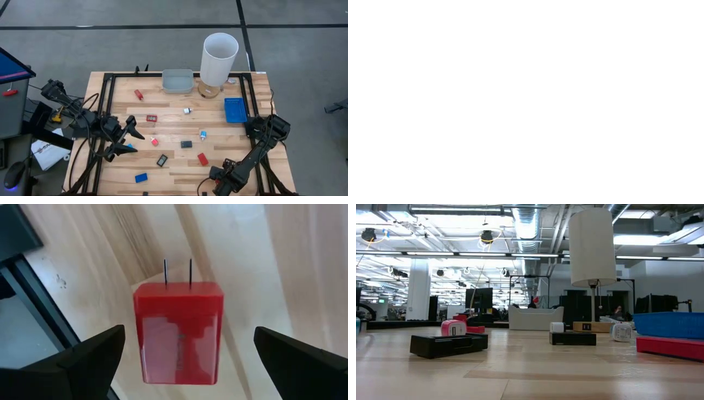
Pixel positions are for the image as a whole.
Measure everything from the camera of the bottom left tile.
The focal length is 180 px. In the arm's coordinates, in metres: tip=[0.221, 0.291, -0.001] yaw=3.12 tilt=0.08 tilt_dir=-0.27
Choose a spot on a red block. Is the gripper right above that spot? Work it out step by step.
Red block: at (179, 333)
Spot straight below the gripper: (190, 332)
Offset right in the image ≈ -0.007 m
Offset up in the image ≈ 0.011 m
Image right, in the arm's axes = (cos(yaw), sin(yaw)) = (cos(3.12), sin(3.12)) = (-1.000, 0.022)
Image up, in the arm's axes = (-sin(yaw), cos(yaw)) = (-0.022, -1.000)
Move = offset right · image right + offset up · image up = -0.007 · (-1.000, 0.022) + 0.011 · (-0.022, -1.000) = (0.007, -0.011) m
Goal = tip + move = (0.221, 0.291) + (0.007, -0.011) = (0.228, 0.280) m
Length of the move = √(0.007² + (-0.011)²) = 0.013 m
Lined up (within 0.02 m)? 0.013 < 0.02, so yes
